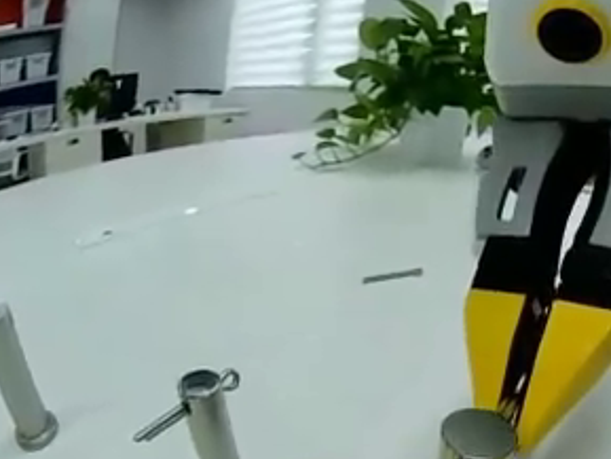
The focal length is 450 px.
- the spot at (261, 94) camera distance: 392.1 cm.
- which nearer the spot at (455, 250) vs the spot at (176, 430): The spot at (176, 430).
- shallower of the spot at (316, 47) and the spot at (172, 273): The spot at (172, 273).
- sensor-to-spot at (286, 89) distance: 369.3 cm.
- distance camera to the spot at (265, 457): 17.2 cm.
- real distance the spot at (286, 89) to the spot at (261, 94): 33.2 cm.
